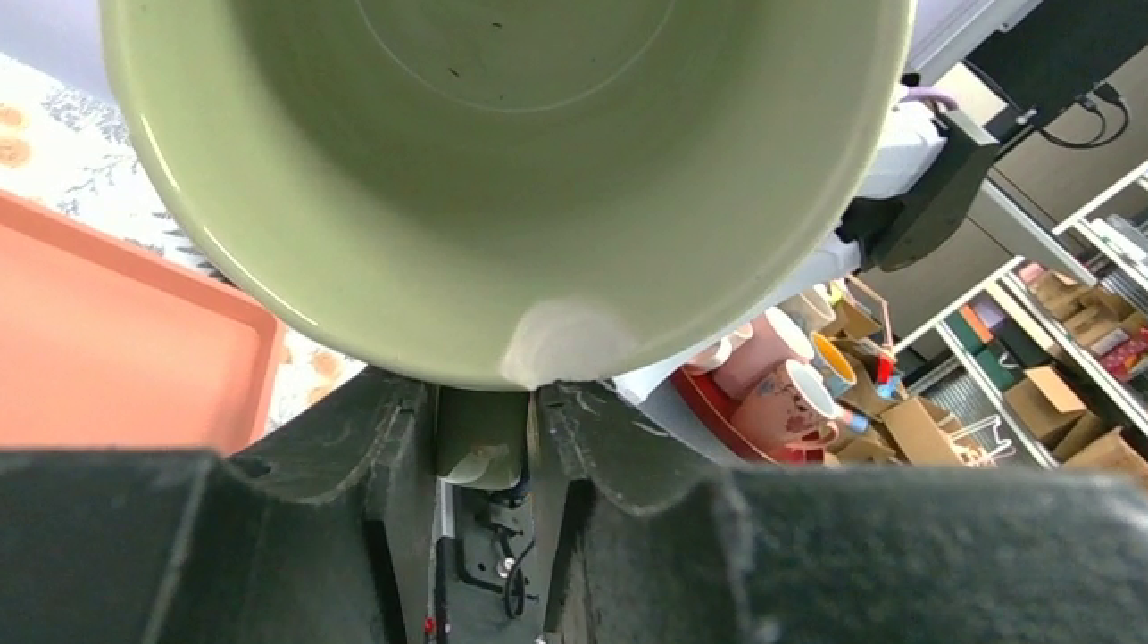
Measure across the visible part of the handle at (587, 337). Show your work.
Physical span ~ 1.9 cm
Edge pixels: (508, 347), (632, 332)
Span in pixels = sqrt((632 - 508)**2 + (347 - 332)**2) = 125 px
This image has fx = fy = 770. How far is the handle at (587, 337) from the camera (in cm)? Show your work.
Distance from the camera = focal length * physical span / span in pixels = 770 * 1.9 / 125 = 11.7 cm
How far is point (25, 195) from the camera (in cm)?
54.1
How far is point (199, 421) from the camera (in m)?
0.482
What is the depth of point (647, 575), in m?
0.045
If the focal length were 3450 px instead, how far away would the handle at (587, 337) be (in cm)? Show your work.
Distance from the camera = focal length * physical span / span in pixels = 3450 * 1.9 / 125 = 52.4 cm
